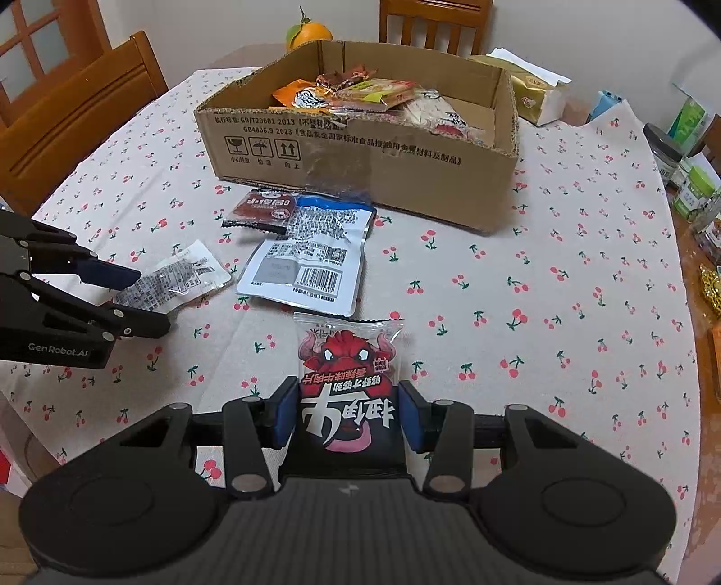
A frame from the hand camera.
the point at <536, 386> camera depth: 19 centimetres
the small dark-red packet at <265, 209> range from camera: 24 centimetres
the box at <360, 148> range from camera: 22 centimetres
the small dark-red packet at <265, 209> to the point at <316, 208> dist: 4 centimetres
deeper object, the orange at <308, 33> vs the blue-and-white pouch at <311, 260>: The orange
the blue-and-white pouch at <311, 260> distance from the point at <247, 548>: 19 centimetres
